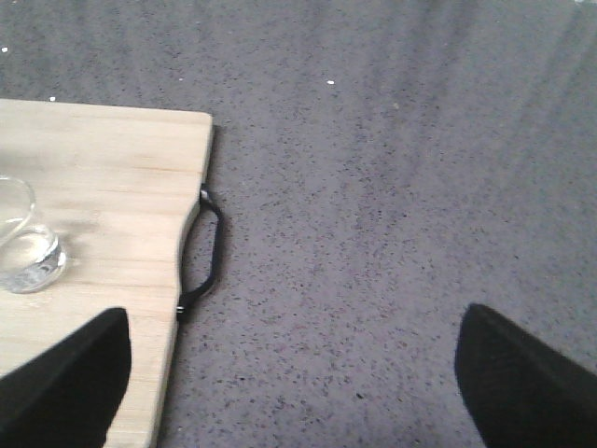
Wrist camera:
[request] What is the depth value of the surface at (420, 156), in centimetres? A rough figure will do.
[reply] 42
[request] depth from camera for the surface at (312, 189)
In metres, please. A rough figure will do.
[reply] 0.39
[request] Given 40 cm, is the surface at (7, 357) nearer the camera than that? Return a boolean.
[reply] true
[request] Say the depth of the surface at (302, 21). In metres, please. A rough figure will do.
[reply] 0.55
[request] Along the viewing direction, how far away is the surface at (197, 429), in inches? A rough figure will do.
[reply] 10
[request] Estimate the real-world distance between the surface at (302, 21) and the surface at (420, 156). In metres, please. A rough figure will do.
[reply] 0.25
